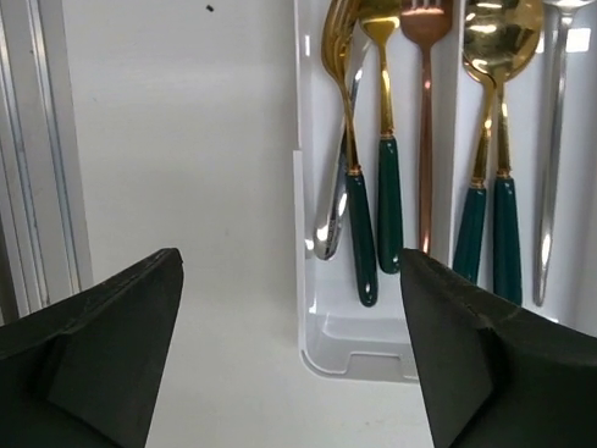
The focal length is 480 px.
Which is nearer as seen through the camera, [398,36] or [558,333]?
[558,333]

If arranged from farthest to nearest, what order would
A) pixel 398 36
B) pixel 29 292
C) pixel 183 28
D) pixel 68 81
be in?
pixel 29 292 > pixel 68 81 > pixel 183 28 > pixel 398 36

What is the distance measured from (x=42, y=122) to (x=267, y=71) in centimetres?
16.9

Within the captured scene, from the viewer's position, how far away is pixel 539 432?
0.06 m

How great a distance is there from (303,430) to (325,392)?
3.7 centimetres

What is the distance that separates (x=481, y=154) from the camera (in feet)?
0.85

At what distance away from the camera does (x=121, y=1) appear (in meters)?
0.28

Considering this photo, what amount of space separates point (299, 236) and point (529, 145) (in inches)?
5.35

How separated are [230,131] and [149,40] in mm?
73

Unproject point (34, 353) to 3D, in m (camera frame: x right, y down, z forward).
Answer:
(-0.040, 0.020, 0.074)

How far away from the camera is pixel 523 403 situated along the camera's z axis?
66mm

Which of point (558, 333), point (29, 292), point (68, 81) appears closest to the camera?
point (558, 333)

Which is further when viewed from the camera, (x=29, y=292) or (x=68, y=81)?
(x=29, y=292)

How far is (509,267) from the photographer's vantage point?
0.887ft

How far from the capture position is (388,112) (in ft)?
0.86

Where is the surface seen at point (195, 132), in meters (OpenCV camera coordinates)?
(-0.064, -0.057, 0.298)

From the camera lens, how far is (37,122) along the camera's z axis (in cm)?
33.1

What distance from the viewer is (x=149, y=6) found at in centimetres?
28.2

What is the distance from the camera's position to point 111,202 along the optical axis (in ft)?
1.06

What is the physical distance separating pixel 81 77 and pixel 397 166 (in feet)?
0.68

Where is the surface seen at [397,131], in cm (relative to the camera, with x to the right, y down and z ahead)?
(5.6, -5.3, 26.9)

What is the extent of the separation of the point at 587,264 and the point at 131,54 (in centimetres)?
29.8

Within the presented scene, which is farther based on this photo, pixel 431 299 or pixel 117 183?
pixel 117 183
